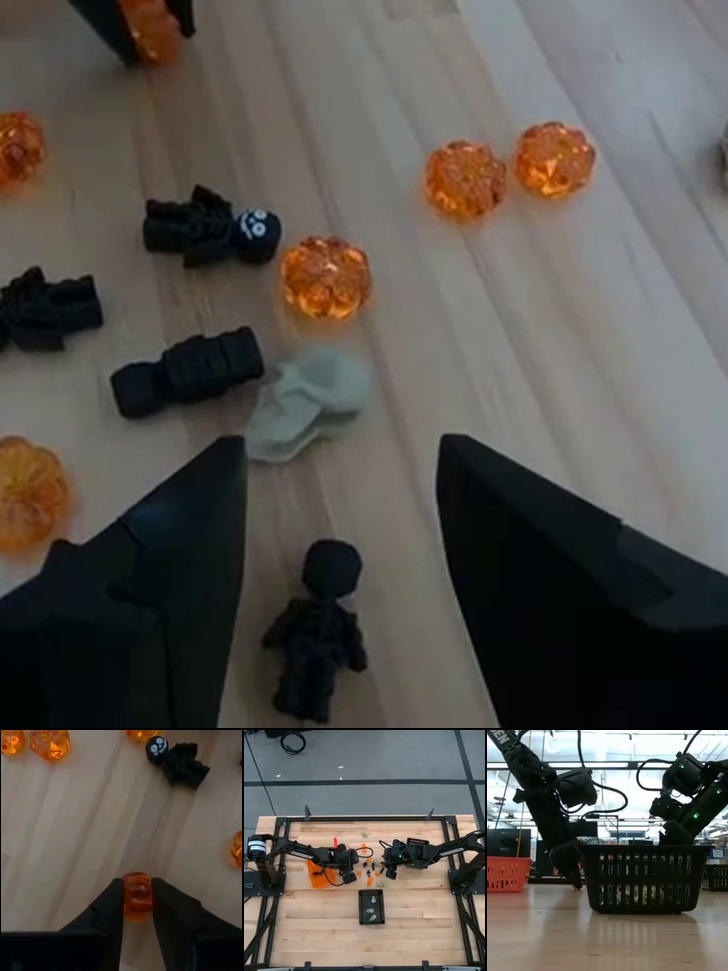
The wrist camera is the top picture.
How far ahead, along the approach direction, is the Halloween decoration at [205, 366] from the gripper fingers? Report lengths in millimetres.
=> Around 50 millimetres to go.
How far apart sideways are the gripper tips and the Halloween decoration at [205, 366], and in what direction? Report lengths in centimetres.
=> About 2.6 centimetres to the left, I think.
